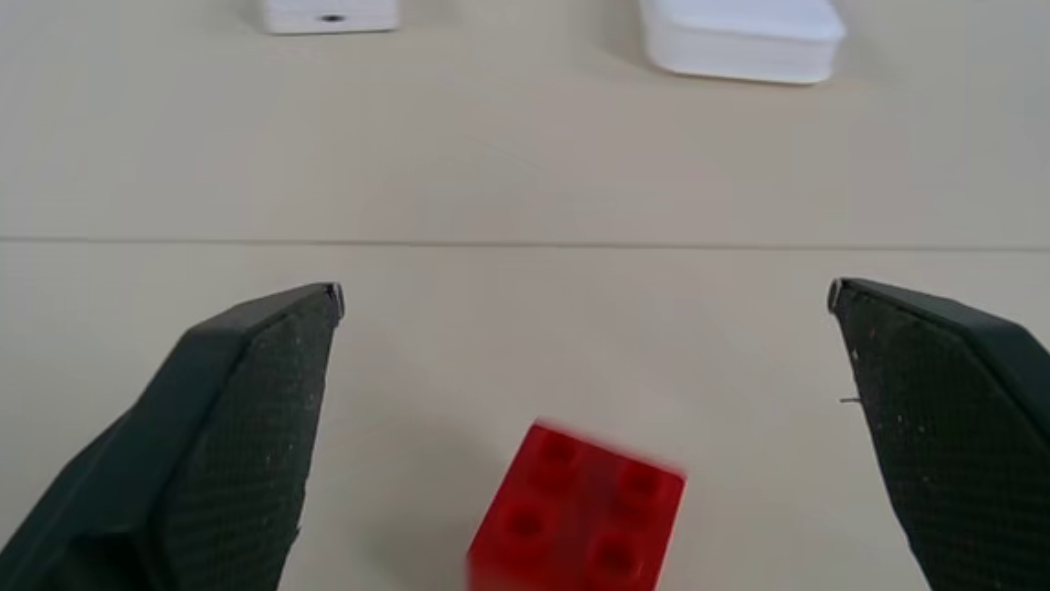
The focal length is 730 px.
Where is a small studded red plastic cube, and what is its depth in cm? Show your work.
Location: (573, 579)
Edges: (480, 527), (656, 590)
Apparent size = sqrt((656 - 480)**2 + (590 - 527)**2) = 187 px
Actual size ~ 3.3 cm
Depth = focal length * actual size / apparent size = 730 * 3.3 / 187 = 12.9 cm
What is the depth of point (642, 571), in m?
0.12
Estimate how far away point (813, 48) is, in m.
0.33
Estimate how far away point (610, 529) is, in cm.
12.8
